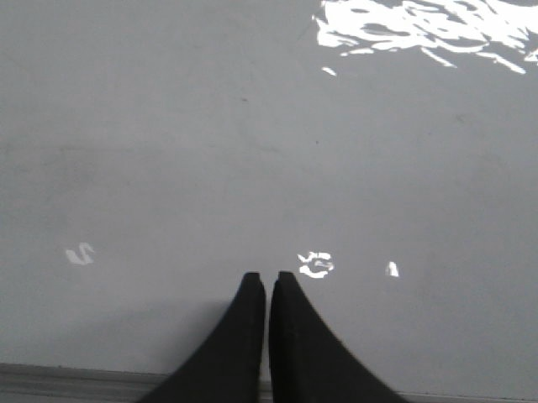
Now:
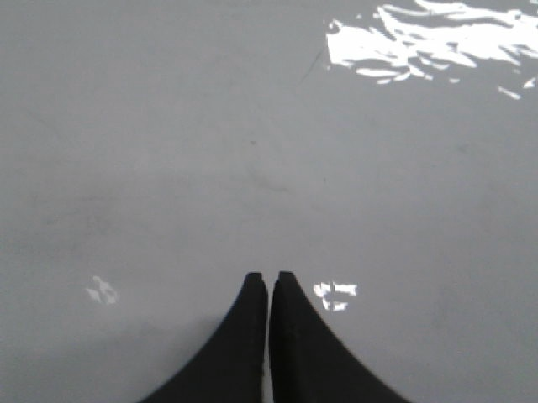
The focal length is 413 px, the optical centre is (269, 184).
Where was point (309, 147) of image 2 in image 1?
[301, 110]
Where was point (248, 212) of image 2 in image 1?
[234, 175]
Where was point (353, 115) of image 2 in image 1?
[348, 79]
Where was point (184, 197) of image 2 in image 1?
[168, 157]
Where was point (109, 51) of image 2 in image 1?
out of view
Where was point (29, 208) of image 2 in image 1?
[2, 160]
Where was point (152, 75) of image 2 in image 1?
[138, 25]
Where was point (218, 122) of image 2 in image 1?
[207, 80]
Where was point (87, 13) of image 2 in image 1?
out of view
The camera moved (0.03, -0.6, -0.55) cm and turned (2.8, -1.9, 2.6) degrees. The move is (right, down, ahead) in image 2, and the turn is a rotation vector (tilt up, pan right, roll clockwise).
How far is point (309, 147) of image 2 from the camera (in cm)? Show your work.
Same point in image 1: (301, 110)
Lens distortion: small
Without the rotation = (301, 110) rotated by (-2.8, 1.9, -2.6) degrees = (312, 129)
Parallax in y = 129 - 147 = -18 px
Pixels from centre = 129 - 184 = -55 px
Depth = (focal length * move down - pixels from centre * move ahead) / parallax = (413 * (-0.6) - (-55) * (-0.55)) / (-18) = (-247.8 - 30.25) / (-18) = -278.05 / (-18) = 15.4 cm
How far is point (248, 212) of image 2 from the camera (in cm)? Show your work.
Same point in image 1: (234, 175)
Lens distortion: small
Without the rotation = (234, 175) rotated by (-2.8, 1.9, -2.6) degrees = (248, 196)
Parallax in y = 196 - 212 = -16 px
Pixels from centre = 196 - 184 = 12 px
Depth = (focal length * move down - pixels from centre * move ahead) / parallax = (413 * (-0.6) - 12 * (-0.55)) / (-16) = (-247.8 - (-6.6)) / (-16) = -241.2 / (-16) = 15.1 cm
